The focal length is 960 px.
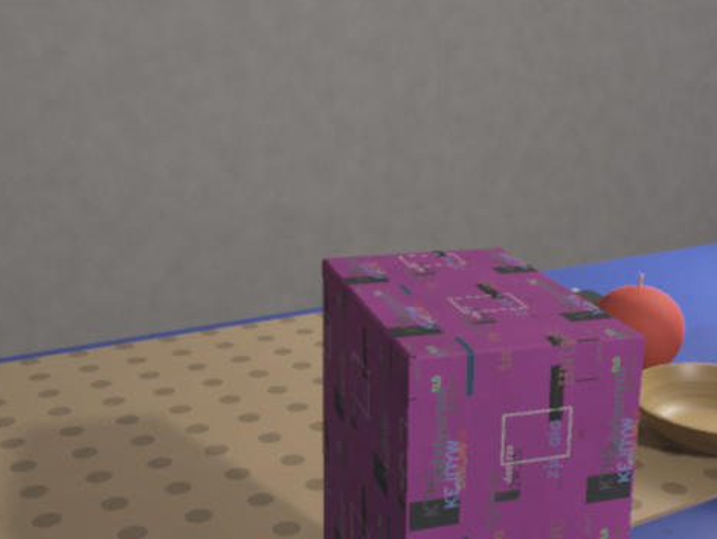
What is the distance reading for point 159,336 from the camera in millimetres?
754

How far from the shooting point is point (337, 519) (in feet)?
1.09

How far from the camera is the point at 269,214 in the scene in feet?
9.36

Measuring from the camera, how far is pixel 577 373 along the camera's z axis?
252mm

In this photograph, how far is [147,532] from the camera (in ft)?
1.55

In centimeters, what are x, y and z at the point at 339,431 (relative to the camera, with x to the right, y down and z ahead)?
(-0.6, 5.4, 32.2)

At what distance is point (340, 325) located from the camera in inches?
12.21

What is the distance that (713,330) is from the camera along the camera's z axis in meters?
0.77

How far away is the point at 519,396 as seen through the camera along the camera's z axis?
249 mm

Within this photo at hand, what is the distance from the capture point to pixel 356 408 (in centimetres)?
29.7
